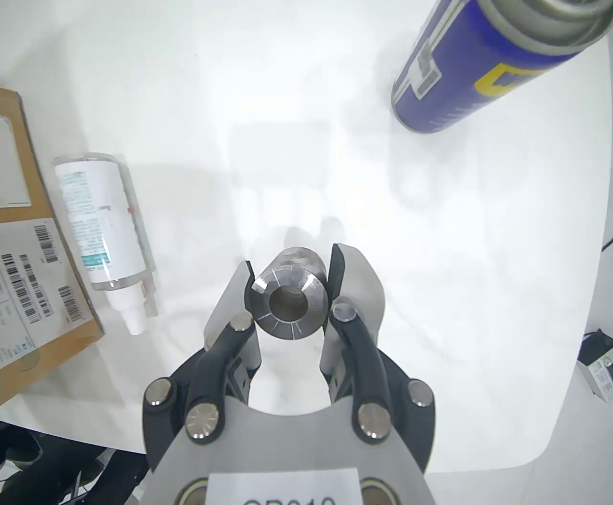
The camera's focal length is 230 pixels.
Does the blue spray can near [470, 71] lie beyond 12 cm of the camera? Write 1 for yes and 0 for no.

0

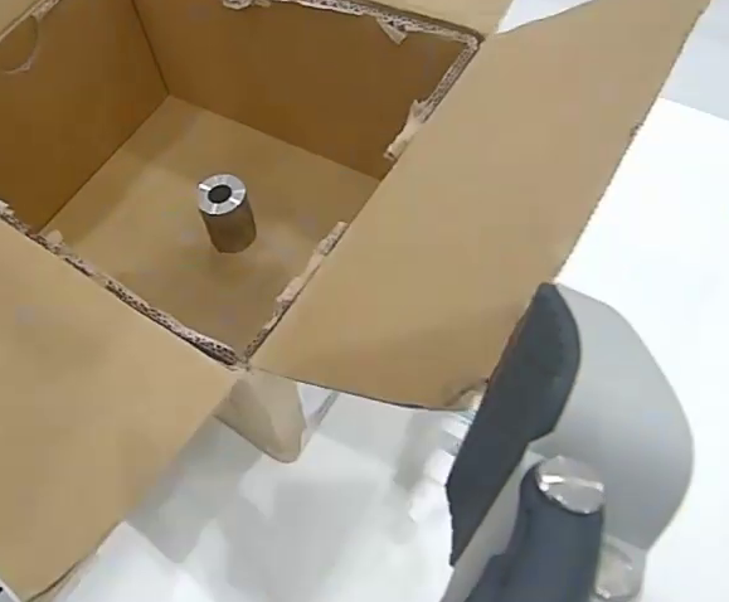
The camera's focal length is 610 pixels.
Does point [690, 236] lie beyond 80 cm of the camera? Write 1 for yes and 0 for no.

0

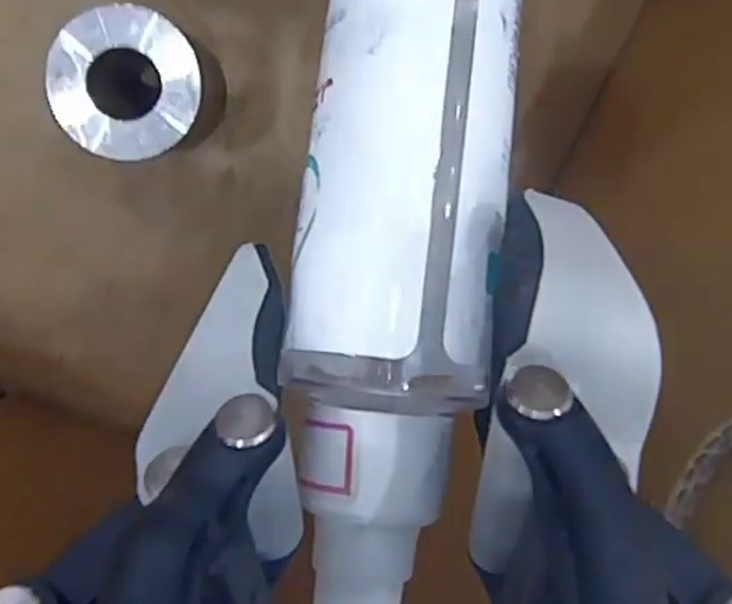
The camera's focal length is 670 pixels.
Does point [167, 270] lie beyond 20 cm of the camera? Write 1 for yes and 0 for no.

1

